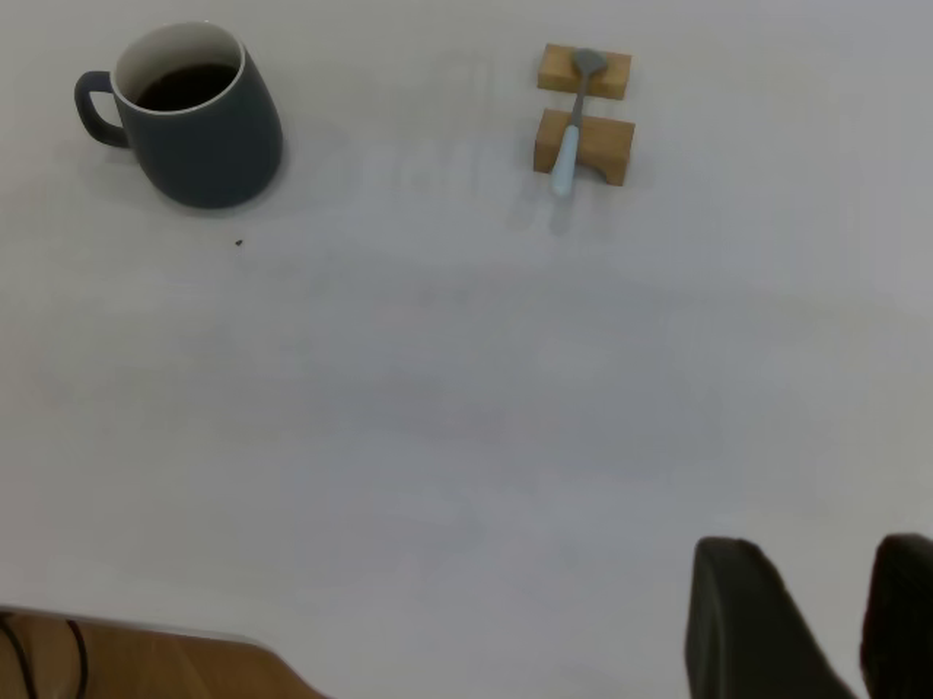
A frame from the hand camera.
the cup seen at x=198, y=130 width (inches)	3.6
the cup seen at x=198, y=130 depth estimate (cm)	51.5
